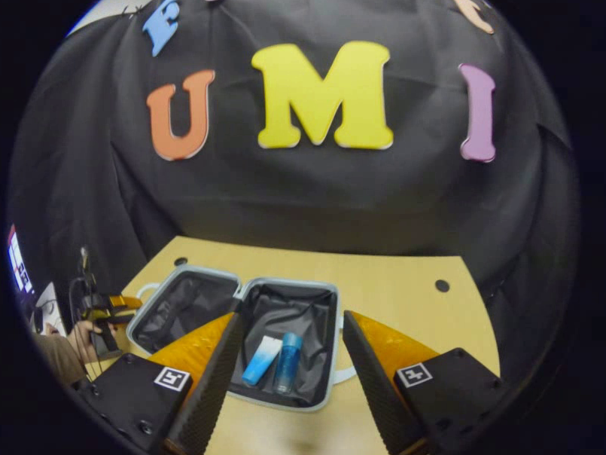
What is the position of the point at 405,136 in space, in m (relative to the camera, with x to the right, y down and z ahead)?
(0.275, -0.275, 0.580)

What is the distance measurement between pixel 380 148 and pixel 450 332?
561 mm

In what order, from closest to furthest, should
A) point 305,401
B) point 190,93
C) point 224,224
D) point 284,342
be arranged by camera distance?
point 305,401
point 284,342
point 190,93
point 224,224

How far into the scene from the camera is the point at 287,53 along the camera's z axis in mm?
522

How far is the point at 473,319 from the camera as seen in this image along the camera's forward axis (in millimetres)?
488

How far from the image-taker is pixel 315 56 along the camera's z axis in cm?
51.7

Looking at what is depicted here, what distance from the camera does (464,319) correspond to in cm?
49.2

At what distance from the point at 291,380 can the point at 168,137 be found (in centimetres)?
85.5

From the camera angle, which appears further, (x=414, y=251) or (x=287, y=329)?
(x=414, y=251)

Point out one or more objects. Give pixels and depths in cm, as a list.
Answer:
- wooden table (403,304): 56.9 cm
- light blue suitcase (302,285): 57.0 cm
- white-and-blue tube (262,359): 41.0 cm

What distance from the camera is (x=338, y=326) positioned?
45.4 centimetres

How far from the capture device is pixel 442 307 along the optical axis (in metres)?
0.542

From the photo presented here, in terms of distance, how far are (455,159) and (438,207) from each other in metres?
0.176

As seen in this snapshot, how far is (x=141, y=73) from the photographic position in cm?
56.6

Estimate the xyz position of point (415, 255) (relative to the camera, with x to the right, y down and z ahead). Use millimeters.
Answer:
(384, 104, 778)

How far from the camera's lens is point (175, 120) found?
65.5cm

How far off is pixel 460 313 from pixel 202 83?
103.0 centimetres

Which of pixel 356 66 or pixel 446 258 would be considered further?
pixel 446 258
